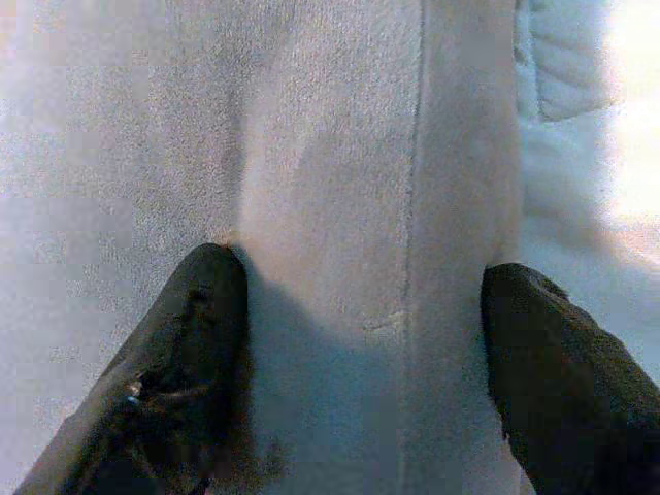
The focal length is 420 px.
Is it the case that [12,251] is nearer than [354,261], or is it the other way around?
[354,261]

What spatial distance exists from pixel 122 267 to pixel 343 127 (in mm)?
60

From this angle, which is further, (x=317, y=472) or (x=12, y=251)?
(x=12, y=251)

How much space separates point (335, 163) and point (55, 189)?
0.231ft

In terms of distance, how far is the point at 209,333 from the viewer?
0.239 feet

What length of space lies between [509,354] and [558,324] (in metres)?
0.012

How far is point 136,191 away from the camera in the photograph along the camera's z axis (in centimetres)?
9.7

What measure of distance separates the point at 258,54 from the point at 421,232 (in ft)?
0.168

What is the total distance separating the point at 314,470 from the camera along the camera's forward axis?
79mm

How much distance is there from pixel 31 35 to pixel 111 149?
0.035 meters

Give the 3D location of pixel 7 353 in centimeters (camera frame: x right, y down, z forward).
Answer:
(-7.6, 2.6, 9.7)

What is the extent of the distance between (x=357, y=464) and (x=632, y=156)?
12.3cm

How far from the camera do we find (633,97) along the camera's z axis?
13.2cm

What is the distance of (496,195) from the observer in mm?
91

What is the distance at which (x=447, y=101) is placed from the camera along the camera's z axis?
0.081 meters

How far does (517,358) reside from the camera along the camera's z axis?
0.079 metres

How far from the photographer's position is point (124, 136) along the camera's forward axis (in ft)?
0.322

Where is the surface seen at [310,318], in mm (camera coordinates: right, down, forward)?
(-4, 15, 83)

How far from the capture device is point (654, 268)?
0.405 feet

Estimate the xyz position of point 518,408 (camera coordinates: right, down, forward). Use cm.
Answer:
(3.5, 3.1, 7.7)
